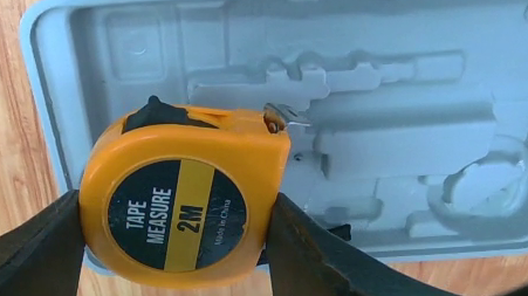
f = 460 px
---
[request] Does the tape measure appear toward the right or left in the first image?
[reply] left
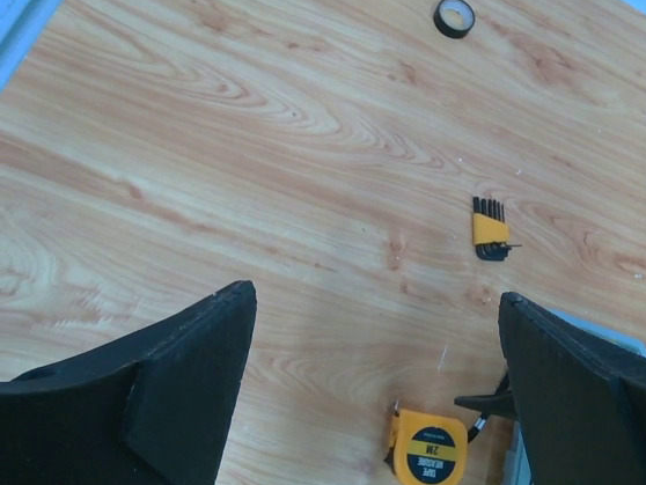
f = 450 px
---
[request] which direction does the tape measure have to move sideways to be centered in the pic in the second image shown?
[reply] left
